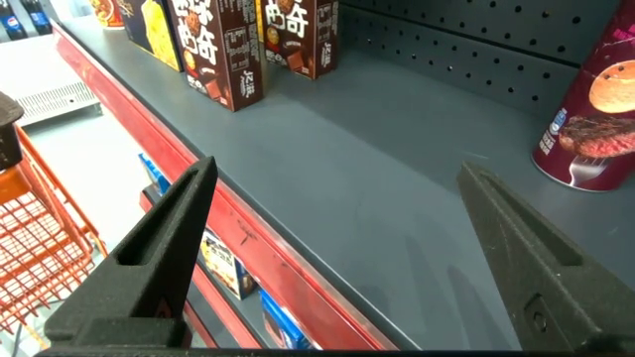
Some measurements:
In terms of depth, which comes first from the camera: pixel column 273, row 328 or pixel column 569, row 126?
pixel column 569, row 126
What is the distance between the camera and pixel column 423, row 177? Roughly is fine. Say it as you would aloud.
two hundred ninety-four millimetres
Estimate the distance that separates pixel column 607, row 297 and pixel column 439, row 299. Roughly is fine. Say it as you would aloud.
one hundred forty-nine millimetres
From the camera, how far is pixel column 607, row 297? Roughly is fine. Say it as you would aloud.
seventy millimetres
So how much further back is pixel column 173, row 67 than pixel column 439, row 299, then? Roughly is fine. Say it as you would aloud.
two hundred forty-five millimetres
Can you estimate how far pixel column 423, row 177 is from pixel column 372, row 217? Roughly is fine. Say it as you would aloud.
seventy millimetres
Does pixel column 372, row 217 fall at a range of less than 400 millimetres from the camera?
yes
